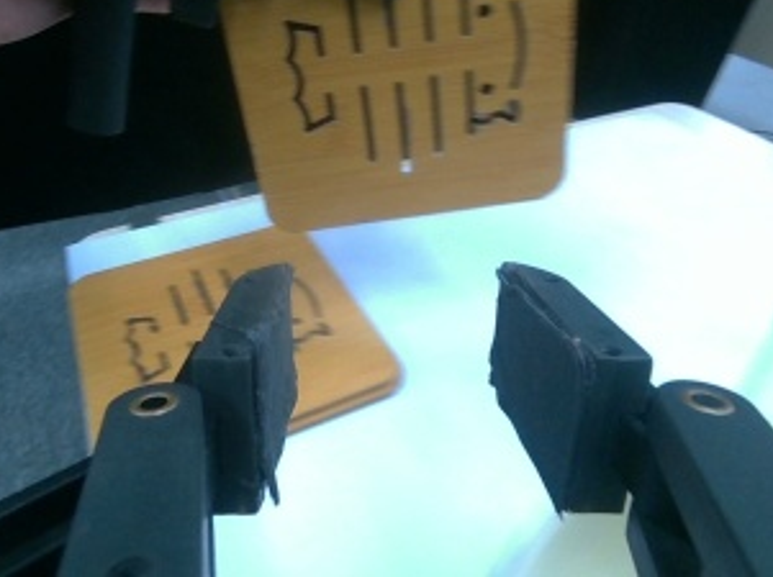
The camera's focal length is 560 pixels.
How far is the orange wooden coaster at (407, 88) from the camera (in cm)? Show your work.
Real size ≈ 14.1 cm
Edge pixels: (240, 96), (568, 96)
Size in the image = 568 - 240 = 328 px
Depth = focal length * real size / size in the image = 560 * 14.1 / 328 = 24.1 cm
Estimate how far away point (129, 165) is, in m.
1.103
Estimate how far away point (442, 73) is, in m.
0.234
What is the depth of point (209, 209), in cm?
38.0
